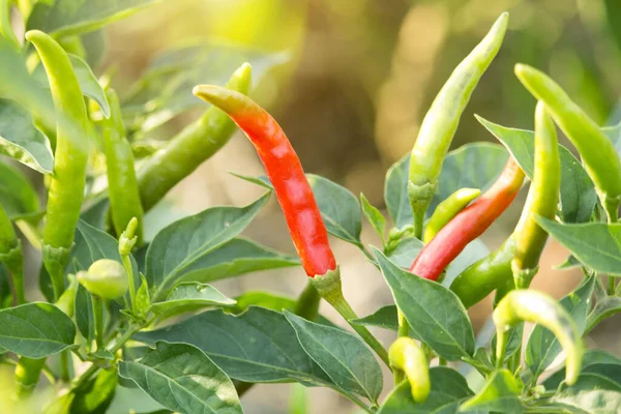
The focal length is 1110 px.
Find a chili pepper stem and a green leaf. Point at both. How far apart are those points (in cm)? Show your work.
Chili pepper stem: pixel (345, 309), depth ≈ 27.8 cm
Green leaf: pixel (246, 346), depth ≈ 28.4 cm
Offset across the image ≈ 2.7 cm
Depth offset = 28.4 - 27.8 = 0.6 cm
Straight-line distance = √(offset across the image² + depth offset²) = √(2.7² + 0.6²) = 2.8 cm
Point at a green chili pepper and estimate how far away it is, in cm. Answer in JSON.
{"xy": [63, 156], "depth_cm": 26.9}
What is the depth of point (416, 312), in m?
0.247
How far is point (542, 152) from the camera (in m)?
0.232
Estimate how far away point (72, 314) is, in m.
0.279
